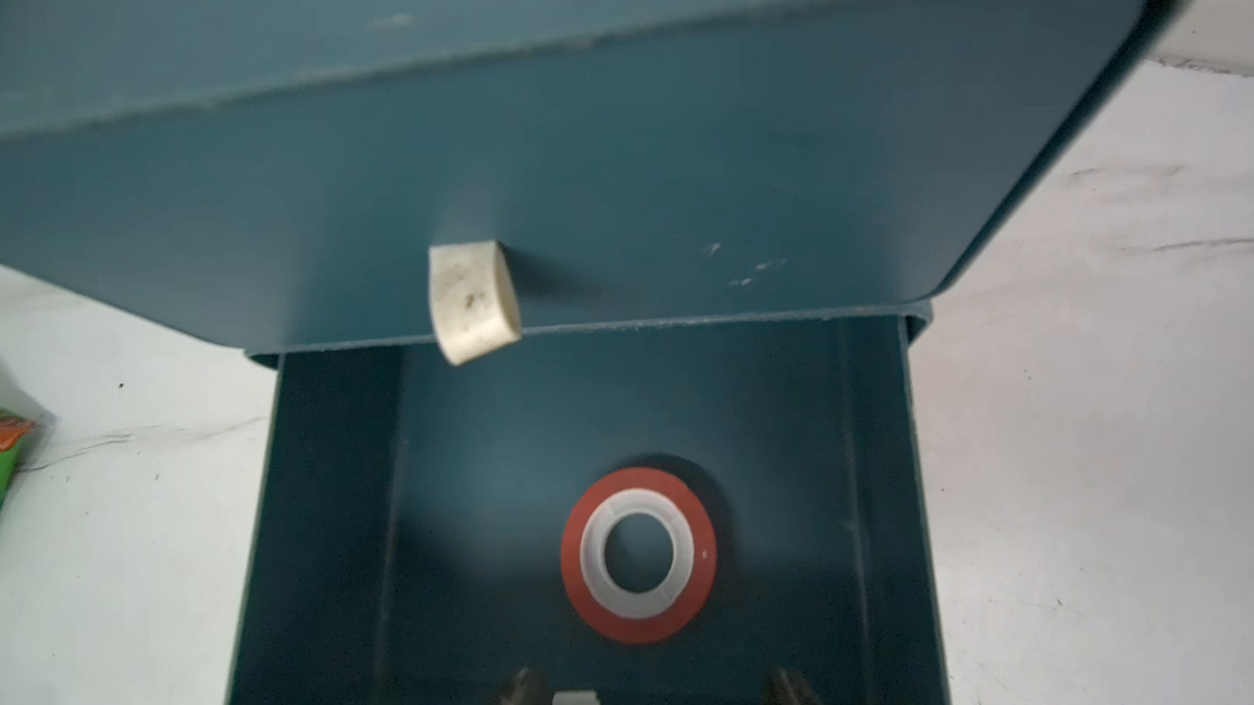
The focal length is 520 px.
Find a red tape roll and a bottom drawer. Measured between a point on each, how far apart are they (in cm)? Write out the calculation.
Red tape roll: pixel (618, 627), depth ≈ 15.7 cm
Bottom drawer: pixel (431, 465), depth ≈ 18.2 cm
Difference across the image ≈ 7.9 cm
Depth difference = 18.2 - 15.7 = 2.5 cm
Distance = √(difference across the image² + depth difference²) = √(7.9² + 2.5²) = 8.3 cm
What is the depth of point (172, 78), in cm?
6.3
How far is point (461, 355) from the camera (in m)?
0.089
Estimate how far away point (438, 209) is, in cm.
8.3
